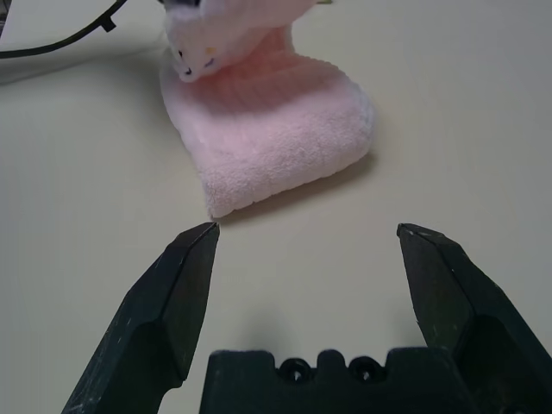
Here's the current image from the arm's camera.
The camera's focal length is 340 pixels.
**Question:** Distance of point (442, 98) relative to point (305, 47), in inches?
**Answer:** 5.8 inches

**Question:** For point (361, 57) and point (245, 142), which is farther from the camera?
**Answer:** point (361, 57)

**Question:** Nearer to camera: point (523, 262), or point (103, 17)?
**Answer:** point (523, 262)

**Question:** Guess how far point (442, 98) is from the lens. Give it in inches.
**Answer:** 12.1 inches

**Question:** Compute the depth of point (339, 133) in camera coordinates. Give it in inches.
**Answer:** 8.6 inches

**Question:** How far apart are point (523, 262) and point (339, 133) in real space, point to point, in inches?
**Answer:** 5.3 inches

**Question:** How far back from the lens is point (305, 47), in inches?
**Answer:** 14.1 inches

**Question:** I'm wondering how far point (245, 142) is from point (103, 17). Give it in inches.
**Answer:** 10.8 inches

